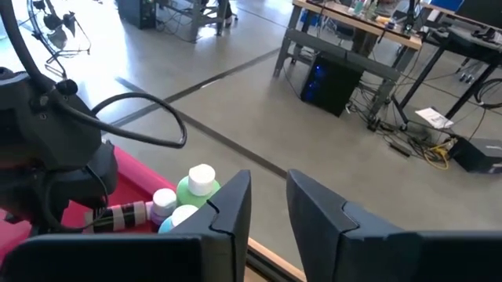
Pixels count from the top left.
What's the distance to the green bottle at (199, 186) from the camera position?
0.260m.
how much do we translate the arm in the plane perpendicular to the gripper's axis to target the green bottle at (199, 186)
Left: 0.062m and down: 0.082m.
